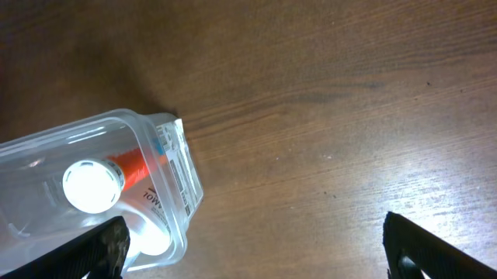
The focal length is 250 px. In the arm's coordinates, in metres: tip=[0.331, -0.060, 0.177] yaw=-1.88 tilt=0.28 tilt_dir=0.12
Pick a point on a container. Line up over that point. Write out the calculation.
Container: at (42, 219)
Where the gripper would land: (267, 140)
Gap right in the picture ~ -0.303 m
Gap up in the picture ~ -0.118 m
Picture right, in the arm's axes = (cos(yaw), sin(yaw)) = (cos(-1.88), sin(-1.88)) = (-0.304, -0.953)
Picture up, in the arm's axes = (-sin(yaw), cos(yaw)) = (0.953, -0.304)
Move = gap right * picture right + gap up * picture up = -0.303 * (-0.304, -0.953) + (-0.118) * (0.953, -0.304) = (-0.020, 0.325) m
Goal = tip + move = (0.331, -0.060) + (-0.020, 0.325) = (0.311, 0.265) m
Distance to move = sqrt((-0.020)**2 + 0.325**2) = 0.326 m
Lined up before moving (within 0.02 m)? 0.326 >= 0.02, so no
